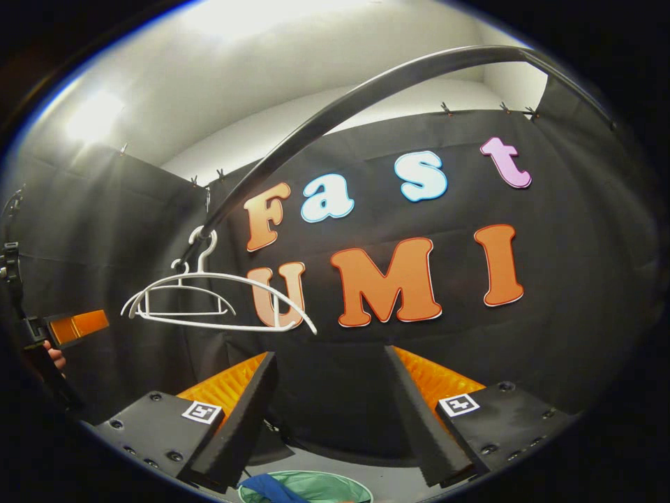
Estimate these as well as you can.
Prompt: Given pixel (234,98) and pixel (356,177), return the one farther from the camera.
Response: Pixel (234,98).

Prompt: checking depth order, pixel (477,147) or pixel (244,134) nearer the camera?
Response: Pixel (477,147).

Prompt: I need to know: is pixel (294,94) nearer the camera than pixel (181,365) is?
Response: No.

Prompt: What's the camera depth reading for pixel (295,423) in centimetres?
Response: 74.2cm.

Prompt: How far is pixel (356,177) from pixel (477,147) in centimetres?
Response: 51.5cm.

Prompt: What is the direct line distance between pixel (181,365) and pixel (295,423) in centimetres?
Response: 62.4cm.

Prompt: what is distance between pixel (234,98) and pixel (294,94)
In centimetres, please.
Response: 53.2cm.

